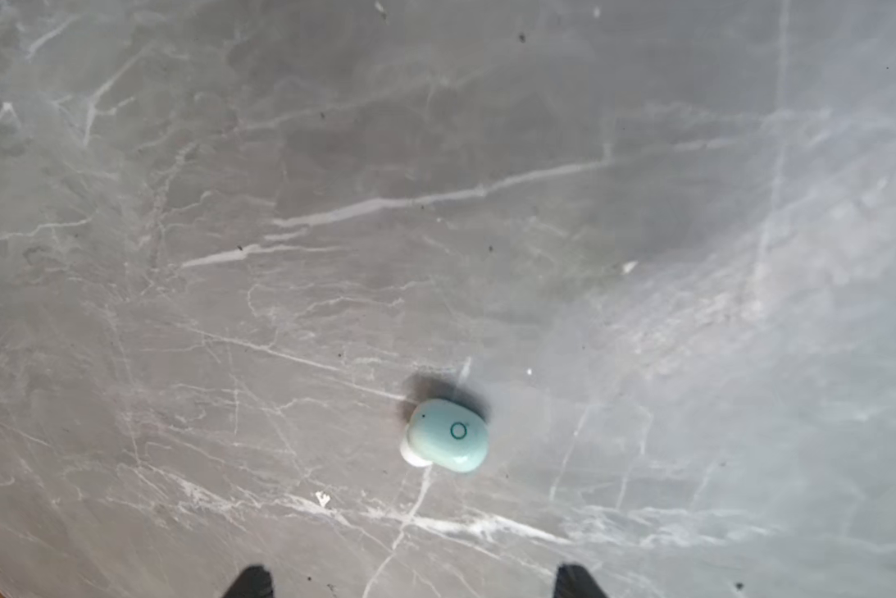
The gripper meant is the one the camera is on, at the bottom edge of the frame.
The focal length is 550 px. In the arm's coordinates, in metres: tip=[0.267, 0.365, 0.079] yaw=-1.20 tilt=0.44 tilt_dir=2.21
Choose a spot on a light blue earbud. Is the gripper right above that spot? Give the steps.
Light blue earbud: at (446, 435)
Spot straight below the gripper: (501, 368)
Error right in the picture ≈ -0.010 m
Error up in the picture ≈ -0.014 m
Picture right, in the arm's axes = (cos(yaw), sin(yaw)) = (cos(-1.20), sin(-1.20)) = (0.362, -0.932)
Picture up, in the arm's axes = (-sin(yaw), cos(yaw)) = (0.932, 0.362)
Move = error right × picture right + error up × picture up = -0.010 × (0.362, -0.932) + (-0.014) × (0.932, 0.362) = (-0.017, 0.004) m
Goal = tip + move = (0.267, 0.365) + (-0.017, 0.004) = (0.250, 0.369) m
Length of the move = √((-0.017)² + 0.004²) = 0.017 m
Lined up (within 0.02 m)? 0.017 < 0.02, so yes
